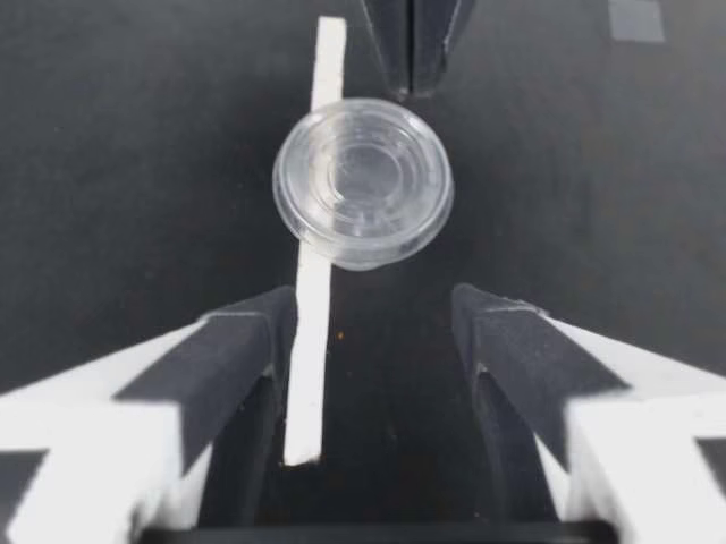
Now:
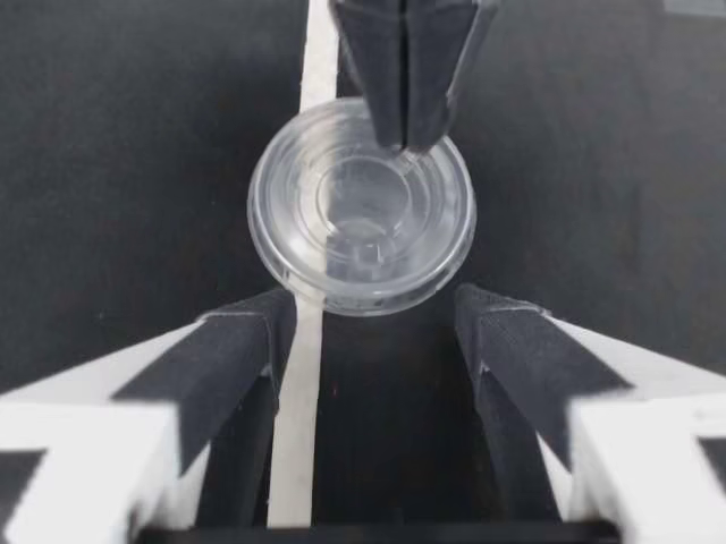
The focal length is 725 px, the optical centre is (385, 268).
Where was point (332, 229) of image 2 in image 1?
[337, 203]
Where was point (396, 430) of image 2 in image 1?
[388, 369]
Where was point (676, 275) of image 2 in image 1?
[619, 249]
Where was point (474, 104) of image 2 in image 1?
[454, 111]
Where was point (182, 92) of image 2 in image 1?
[214, 101]
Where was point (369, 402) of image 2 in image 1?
[366, 348]
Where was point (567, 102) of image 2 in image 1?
[531, 109]
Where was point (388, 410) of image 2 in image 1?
[382, 354]
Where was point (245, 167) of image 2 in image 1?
[266, 161]
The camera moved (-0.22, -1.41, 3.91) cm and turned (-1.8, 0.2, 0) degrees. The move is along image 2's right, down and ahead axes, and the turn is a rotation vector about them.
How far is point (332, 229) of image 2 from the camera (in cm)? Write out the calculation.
Same point in image 1: (337, 203)
Lens distortion: small
Without the rotation = (337, 203) rotated by (1.8, -0.2, 0) degrees = (334, 180)
Disparity in y = 180 - 229 = -49 px
Pixels from centre = 180 - 268 = -88 px
Depth = (focal length × move down - pixels from centre × move ahead) / disparity = (725 × (-1.41) - (-88) × 3.91) / (-49) = (-1022.25 - (-344.08)) / (-49) = -678.17 / (-49) = 13.8 cm
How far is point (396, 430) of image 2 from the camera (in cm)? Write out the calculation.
Same point in image 1: (388, 369)
Lens distortion: small
Without the rotation = (388, 369) rotated by (1.8, -0.2, 0) degrees = (385, 346)
Disparity in y = 346 - 430 = -84 px
Pixels from centre = 346 - 268 = 78 px
Depth = (focal length × move down - pixels from centre × move ahead) / disparity = (725 × (-1.41) - 78 × 3.91) / (-84) = (-1022.25 - 304.98) / (-84) = -1327.23 / (-84) = 15.8 cm
